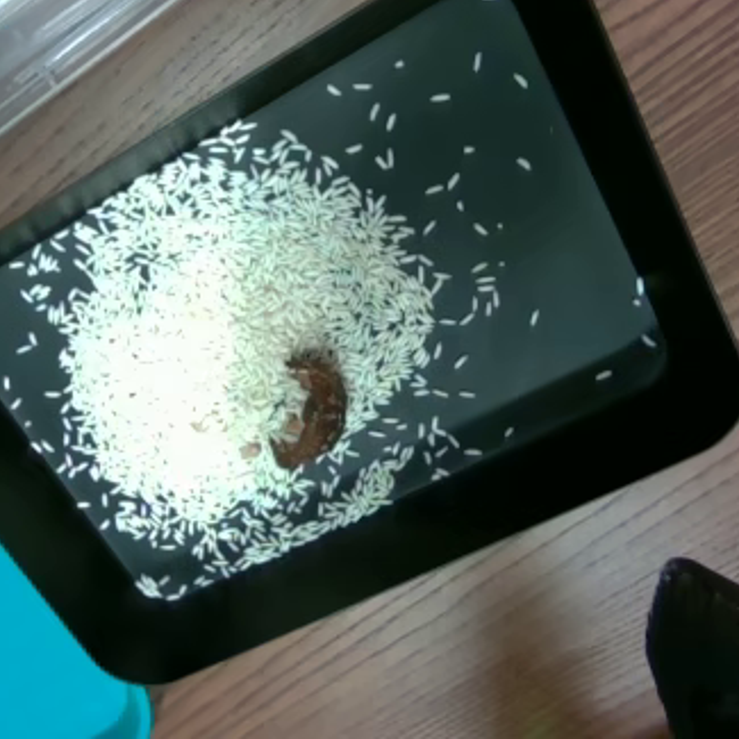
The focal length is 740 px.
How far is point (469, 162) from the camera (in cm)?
26.7
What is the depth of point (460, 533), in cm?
28.9
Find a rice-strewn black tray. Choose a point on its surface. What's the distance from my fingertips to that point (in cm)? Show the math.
Where the fingertips would meet: pixel (292, 597), depth ≈ 9.5 cm
Rice-strewn black tray: pixel (605, 378), depth ≈ 29.2 cm
Forward = object depth - fingertip depth = 29.2 - 9.5 = 19.7 cm
Right of the fingertips ≈ 12.4 cm
Down from the fingertips ≈ -1.4 cm
Straight-line distance = sqrt(forward^2 + right^2 + down^2) = sqrt(19.7^2 + 12.4^2 + (-1.4)^2) = 23.3 cm
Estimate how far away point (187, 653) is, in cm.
31.1
